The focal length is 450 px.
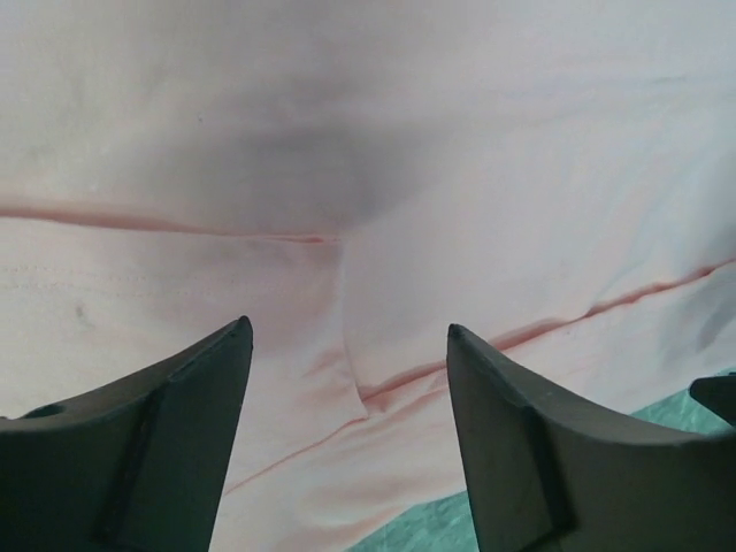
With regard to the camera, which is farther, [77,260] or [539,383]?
[77,260]

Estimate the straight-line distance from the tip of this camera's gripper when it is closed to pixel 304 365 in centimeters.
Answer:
7.1

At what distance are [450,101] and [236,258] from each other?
0.12 metres

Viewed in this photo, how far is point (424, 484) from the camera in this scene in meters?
0.28

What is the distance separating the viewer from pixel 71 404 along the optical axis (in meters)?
0.08

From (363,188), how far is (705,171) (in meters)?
0.25

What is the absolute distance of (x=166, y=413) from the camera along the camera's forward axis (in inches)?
3.43

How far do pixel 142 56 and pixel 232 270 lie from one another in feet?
0.27

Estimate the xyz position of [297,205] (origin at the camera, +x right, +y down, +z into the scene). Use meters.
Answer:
(-0.029, -0.031, 0.188)

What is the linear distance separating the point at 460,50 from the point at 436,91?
0.81 inches

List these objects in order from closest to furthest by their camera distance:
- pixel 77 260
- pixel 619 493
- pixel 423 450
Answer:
pixel 619 493
pixel 77 260
pixel 423 450

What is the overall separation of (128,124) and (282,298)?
0.291ft

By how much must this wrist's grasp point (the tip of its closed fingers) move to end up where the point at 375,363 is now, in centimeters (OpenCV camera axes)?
(1.1, 2.6, 8.1)

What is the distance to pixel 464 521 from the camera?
310 mm

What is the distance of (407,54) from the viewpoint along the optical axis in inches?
7.33

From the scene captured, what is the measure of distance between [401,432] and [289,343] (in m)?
0.09

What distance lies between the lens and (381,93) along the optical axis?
0.19 m

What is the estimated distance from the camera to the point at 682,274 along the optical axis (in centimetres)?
32.1

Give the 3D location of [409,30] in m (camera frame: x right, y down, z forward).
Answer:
(0.018, -0.102, 0.183)

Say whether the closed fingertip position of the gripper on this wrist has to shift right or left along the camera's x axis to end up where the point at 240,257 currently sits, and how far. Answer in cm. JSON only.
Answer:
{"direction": "left", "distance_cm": 4.6}

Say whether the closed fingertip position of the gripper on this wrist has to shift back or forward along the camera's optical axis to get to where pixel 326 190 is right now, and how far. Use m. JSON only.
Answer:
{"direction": "forward", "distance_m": 0.041}

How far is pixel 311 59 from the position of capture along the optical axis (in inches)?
6.74

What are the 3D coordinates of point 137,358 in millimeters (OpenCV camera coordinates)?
(-92, 32, 180)

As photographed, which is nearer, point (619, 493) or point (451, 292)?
point (619, 493)

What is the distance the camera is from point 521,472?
7.8cm

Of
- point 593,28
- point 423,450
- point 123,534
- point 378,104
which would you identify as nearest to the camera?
point 123,534
